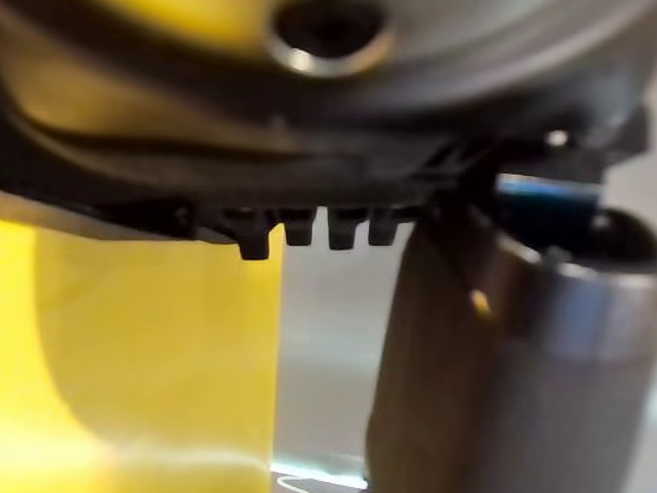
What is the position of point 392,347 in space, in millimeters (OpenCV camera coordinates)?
(14, 22, 77)

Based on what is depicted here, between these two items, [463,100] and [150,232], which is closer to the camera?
[463,100]

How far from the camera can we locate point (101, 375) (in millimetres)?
137

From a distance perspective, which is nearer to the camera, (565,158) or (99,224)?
(565,158)

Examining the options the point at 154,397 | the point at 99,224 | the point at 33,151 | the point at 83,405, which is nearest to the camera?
the point at 33,151

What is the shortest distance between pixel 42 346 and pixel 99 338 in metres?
0.021

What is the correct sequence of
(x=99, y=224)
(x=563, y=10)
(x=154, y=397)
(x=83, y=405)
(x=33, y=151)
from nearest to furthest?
(x=563, y=10)
(x=33, y=151)
(x=99, y=224)
(x=83, y=405)
(x=154, y=397)

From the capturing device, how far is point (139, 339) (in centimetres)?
15.5

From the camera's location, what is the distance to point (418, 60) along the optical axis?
1.80 inches

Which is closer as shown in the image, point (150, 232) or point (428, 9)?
point (428, 9)

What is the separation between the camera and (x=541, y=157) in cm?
5.6

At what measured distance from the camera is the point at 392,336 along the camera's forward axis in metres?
0.079

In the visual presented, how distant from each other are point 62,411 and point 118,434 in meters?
0.031

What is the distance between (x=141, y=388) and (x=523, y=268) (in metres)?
0.166

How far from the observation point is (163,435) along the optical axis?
17.0cm

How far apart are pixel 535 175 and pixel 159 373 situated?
17.3 centimetres

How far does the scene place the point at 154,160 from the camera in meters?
0.058

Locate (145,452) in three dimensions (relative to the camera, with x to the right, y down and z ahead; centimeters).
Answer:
(-8.3, 9.4, 15.9)

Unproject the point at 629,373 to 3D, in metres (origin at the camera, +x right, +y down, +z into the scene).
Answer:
(0.038, 0.016, 0.045)

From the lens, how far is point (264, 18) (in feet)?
0.140

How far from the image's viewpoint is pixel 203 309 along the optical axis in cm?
19.9

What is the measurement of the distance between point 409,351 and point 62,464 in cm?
13.2

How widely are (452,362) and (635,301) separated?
0.95 inches
